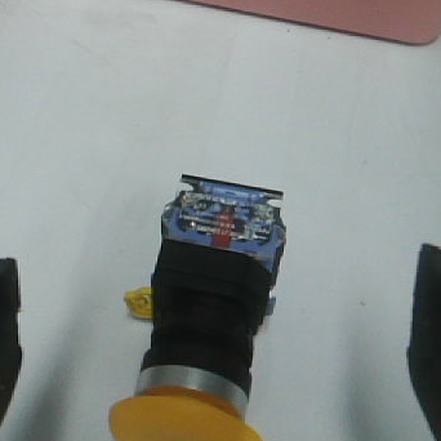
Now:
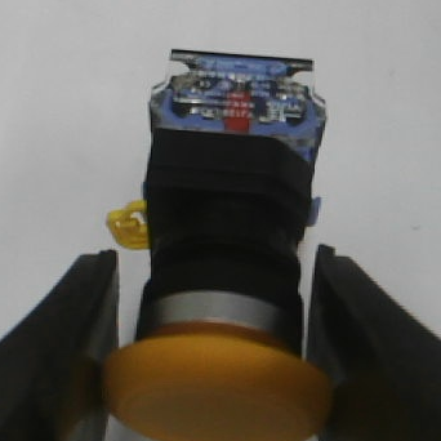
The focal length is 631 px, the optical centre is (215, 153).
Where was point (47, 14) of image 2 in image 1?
[73, 62]
